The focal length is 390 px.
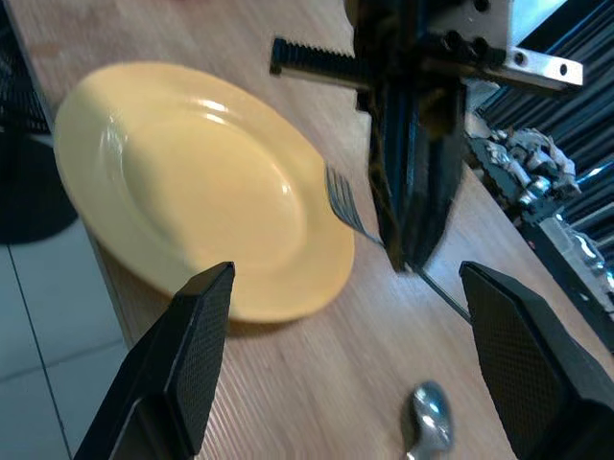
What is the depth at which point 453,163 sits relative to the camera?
131 mm

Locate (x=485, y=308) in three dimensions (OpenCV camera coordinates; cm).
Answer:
(4.3, 2.0, 9.3)

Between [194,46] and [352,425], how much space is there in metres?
0.336

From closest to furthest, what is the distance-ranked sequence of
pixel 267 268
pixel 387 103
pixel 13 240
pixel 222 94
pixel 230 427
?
1. pixel 387 103
2. pixel 230 427
3. pixel 267 268
4. pixel 222 94
5. pixel 13 240

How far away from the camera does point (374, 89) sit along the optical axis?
5.68 inches

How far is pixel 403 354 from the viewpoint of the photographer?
0.919 ft

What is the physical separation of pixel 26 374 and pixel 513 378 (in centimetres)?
90.2

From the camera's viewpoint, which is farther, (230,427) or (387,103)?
(230,427)

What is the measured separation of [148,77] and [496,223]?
18.97 inches

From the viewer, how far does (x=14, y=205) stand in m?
0.835

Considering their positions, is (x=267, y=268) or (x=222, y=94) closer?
(x=267, y=268)

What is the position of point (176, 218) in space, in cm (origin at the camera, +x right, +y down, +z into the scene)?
(-7.4, -0.4, 21.8)

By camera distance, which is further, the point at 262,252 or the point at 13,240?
the point at 13,240

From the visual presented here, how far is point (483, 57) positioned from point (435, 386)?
0.231 meters

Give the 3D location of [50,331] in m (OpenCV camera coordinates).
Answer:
(-0.520, 0.214, 0.778)

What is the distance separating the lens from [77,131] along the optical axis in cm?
21.0

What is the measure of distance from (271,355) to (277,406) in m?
0.028

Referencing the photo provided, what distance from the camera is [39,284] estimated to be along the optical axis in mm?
805

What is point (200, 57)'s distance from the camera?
0.352m

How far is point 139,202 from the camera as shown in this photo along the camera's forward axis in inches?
8.41

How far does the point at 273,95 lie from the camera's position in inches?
15.18

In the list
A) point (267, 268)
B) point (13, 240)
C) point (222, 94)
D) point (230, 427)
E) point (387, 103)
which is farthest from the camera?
point (13, 240)

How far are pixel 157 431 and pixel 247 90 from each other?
1.125ft
